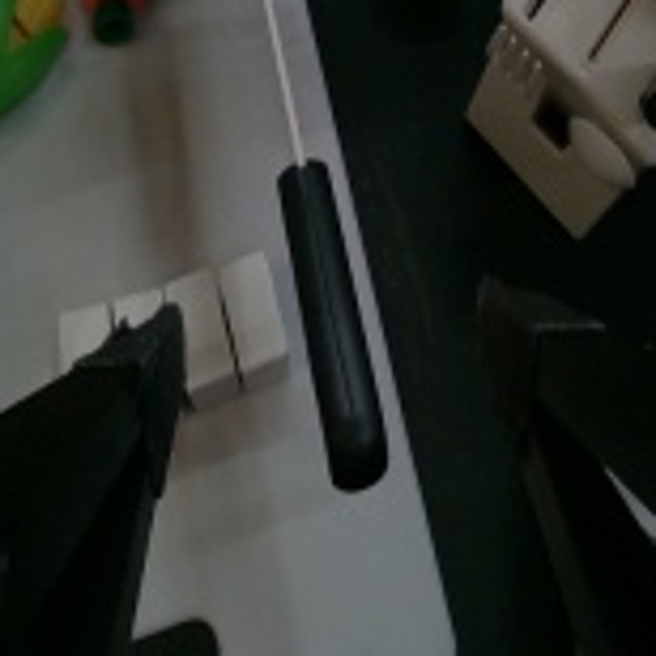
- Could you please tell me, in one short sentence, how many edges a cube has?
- A cube has twelve edges.
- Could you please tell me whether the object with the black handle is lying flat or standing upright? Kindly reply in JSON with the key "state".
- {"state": "lying flat"}
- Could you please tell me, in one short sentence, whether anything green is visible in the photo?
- Yes, something green is visible in the top left corner.
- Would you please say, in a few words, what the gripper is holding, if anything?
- Nothing
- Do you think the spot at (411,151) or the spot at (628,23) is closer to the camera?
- the spot at (628,23)
